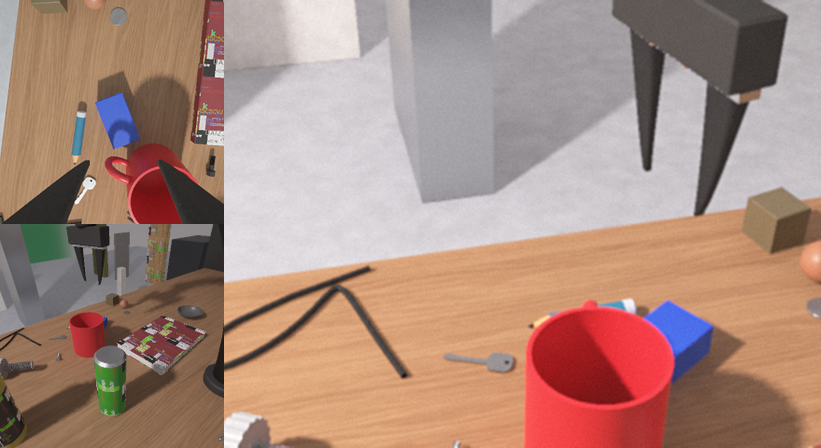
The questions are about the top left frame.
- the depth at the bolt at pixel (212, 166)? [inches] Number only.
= 12.4
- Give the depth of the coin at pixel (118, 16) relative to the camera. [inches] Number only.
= 11.8
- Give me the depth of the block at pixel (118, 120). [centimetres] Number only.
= 29.2
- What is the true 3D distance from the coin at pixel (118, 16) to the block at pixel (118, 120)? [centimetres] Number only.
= 15.4
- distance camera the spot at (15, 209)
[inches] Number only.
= 13.6
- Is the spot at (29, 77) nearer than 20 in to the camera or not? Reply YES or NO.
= YES
